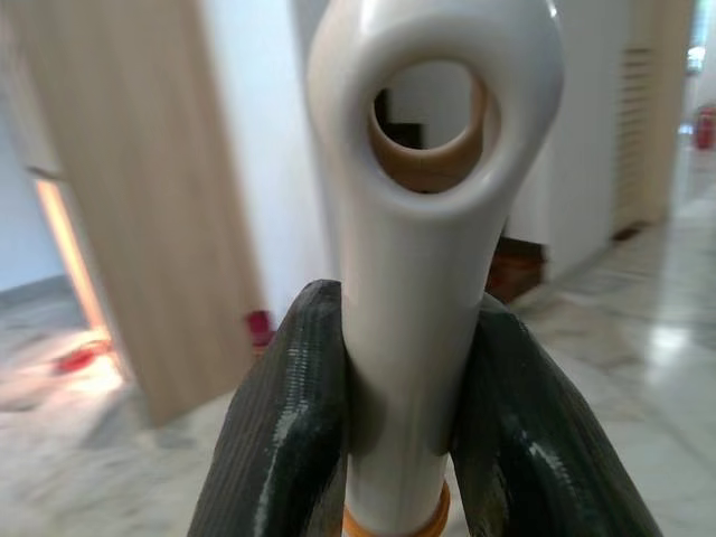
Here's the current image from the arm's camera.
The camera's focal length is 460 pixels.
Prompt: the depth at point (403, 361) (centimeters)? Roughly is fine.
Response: About 7 cm.

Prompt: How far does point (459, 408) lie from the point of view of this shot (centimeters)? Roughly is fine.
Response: About 8 cm.

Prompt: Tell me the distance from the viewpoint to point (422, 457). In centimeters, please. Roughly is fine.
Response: About 8 cm.

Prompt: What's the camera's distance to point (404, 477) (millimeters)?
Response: About 82 mm.

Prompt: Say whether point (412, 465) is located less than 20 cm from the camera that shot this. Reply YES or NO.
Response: YES.

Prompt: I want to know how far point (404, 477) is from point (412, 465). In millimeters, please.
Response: About 3 mm.

